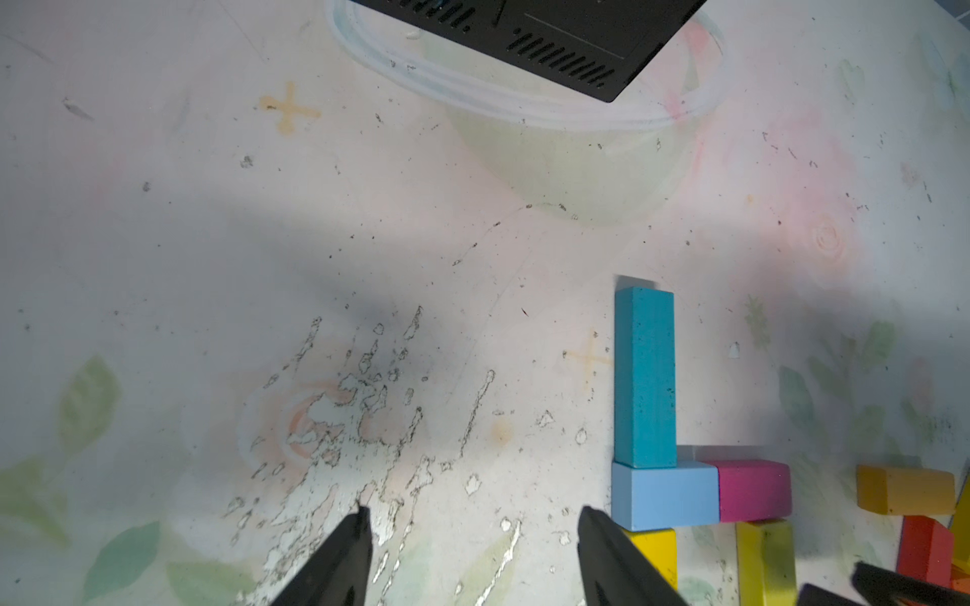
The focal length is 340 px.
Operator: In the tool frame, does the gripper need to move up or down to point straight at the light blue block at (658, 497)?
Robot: Down
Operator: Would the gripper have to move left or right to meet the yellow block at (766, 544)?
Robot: Right
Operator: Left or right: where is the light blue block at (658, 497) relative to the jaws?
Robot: Right
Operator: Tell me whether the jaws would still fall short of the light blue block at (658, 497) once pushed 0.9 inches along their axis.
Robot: Yes
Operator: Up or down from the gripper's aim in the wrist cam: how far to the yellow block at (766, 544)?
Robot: 4.1 inches down
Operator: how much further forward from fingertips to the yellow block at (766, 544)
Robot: 2.1 inches
